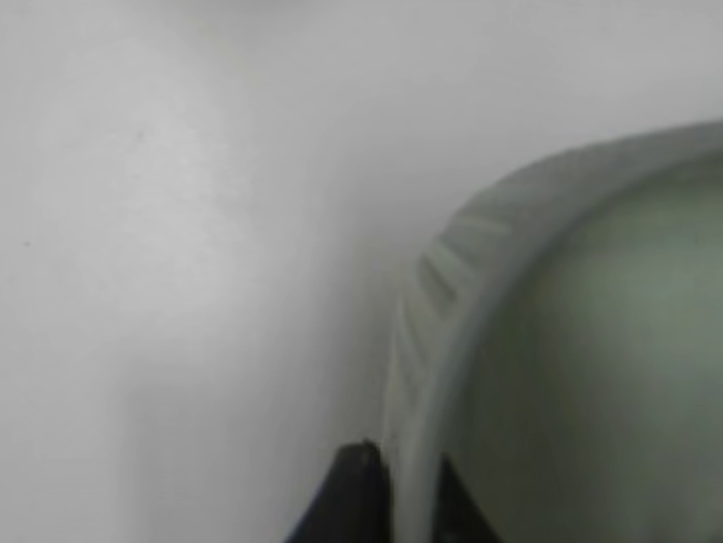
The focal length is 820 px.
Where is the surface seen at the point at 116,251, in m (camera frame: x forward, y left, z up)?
(0.200, 0.059, 0.005)

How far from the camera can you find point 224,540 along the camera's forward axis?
20.7cm

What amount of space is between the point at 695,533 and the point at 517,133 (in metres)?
0.104

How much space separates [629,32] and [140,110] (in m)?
0.120

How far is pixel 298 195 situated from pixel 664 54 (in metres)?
0.097

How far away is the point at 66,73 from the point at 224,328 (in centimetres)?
7.0

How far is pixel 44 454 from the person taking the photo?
0.202 m

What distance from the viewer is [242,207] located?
7.93 inches

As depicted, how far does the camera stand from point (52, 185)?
0.651 feet

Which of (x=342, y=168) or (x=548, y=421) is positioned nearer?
(x=548, y=421)

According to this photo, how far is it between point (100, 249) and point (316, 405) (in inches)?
2.55

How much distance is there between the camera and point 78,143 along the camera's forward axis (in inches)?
7.80

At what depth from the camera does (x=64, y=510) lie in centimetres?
20.4

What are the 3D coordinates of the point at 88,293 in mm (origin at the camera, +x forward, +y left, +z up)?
(201, 66, -5)

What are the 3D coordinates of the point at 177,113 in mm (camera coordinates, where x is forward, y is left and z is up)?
(199, 44, 38)

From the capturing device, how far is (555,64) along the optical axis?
204mm

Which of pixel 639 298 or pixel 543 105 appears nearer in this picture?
pixel 639 298

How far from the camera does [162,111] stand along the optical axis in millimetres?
199

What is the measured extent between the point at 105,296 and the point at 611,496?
0.419 ft

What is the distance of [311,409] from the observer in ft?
0.675

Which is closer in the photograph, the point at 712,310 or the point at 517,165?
the point at 712,310
